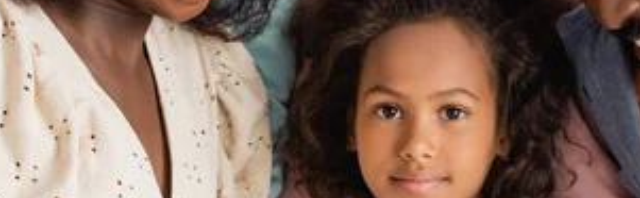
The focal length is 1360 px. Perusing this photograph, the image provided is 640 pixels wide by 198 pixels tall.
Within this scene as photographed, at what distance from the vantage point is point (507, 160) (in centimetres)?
144

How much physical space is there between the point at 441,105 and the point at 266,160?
221 millimetres

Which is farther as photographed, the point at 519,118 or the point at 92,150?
the point at 519,118

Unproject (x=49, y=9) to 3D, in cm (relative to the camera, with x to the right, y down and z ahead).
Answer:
(-24, -8, 124)

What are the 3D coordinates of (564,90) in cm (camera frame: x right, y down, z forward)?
(27, -1, 148)

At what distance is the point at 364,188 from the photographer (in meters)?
1.48

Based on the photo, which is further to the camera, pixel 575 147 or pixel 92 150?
pixel 575 147

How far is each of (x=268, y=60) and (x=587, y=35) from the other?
1.15 feet

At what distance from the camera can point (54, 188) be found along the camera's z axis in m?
1.17

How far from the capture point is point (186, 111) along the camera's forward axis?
134 cm

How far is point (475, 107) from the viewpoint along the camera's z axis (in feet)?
4.39

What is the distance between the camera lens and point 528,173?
56.4 inches

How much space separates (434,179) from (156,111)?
0.28 m

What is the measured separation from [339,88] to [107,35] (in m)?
0.28

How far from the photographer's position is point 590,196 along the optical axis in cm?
145

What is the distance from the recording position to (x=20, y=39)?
1.18 metres

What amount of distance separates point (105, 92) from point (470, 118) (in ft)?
1.17

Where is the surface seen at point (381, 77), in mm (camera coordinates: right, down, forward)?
(61, -21, 1343)

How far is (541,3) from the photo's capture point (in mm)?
1483

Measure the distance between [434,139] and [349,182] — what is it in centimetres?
19

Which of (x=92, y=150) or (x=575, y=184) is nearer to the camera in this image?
(x=92, y=150)
